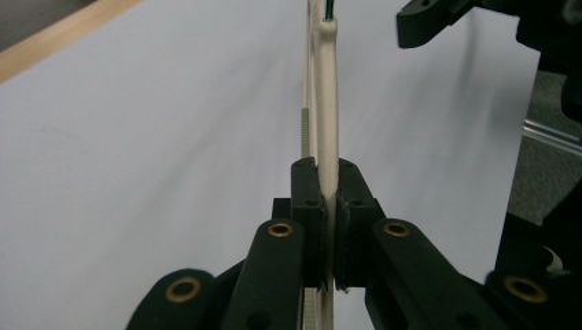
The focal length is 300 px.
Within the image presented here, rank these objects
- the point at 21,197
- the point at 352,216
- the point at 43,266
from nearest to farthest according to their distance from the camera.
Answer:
the point at 352,216 < the point at 43,266 < the point at 21,197

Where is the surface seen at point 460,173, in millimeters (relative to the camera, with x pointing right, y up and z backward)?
(148, -8, -259)

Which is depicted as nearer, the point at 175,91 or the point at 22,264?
the point at 22,264

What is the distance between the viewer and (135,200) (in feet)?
0.803

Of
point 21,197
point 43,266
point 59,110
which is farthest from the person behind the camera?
point 59,110

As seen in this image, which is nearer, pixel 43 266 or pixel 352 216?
pixel 352 216

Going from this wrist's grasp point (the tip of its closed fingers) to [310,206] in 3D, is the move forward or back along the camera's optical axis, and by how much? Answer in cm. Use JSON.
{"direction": "back", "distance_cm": 3.4}

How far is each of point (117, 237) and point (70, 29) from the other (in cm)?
35.1

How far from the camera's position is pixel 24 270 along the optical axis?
0.699ft

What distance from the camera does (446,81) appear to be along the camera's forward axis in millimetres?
325

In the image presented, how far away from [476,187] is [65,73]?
436 millimetres

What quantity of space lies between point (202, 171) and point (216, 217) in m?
0.047

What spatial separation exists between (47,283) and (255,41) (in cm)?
31.1

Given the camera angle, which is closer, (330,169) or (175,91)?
(330,169)

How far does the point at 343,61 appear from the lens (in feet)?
1.133

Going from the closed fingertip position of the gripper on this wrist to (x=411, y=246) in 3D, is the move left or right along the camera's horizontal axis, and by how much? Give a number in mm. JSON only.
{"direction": "right", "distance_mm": 17}

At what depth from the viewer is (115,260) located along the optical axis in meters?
0.218

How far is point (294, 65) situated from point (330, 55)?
0.273m

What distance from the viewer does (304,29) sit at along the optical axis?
38.1 cm

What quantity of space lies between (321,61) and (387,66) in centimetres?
28.9

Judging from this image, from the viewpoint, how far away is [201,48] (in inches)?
14.07

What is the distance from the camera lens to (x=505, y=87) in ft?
1.049

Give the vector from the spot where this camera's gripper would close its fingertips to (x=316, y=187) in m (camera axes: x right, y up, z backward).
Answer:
(-0.002, 0.001, 0.024)

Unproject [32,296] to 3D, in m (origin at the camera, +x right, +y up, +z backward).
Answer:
(-0.178, -0.090, -0.204)

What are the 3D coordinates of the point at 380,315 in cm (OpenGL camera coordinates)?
(2.1, -3.6, -7.1)

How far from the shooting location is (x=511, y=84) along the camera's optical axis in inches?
12.66

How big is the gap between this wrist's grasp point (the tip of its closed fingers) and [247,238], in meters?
0.132
